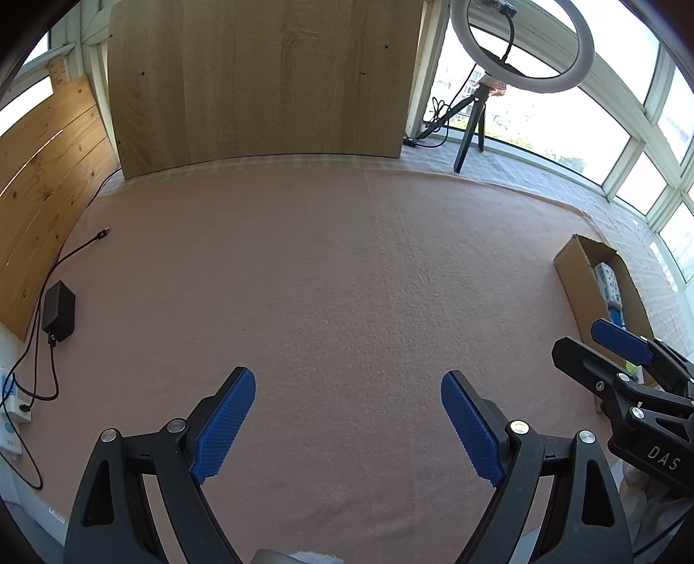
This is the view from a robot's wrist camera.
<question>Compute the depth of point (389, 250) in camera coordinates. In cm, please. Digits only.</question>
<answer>30.6</answer>
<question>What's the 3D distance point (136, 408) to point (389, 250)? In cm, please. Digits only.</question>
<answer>32.1</answer>
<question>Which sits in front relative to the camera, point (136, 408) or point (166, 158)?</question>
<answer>point (136, 408)</answer>
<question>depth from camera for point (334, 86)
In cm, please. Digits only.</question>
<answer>32.7</answer>
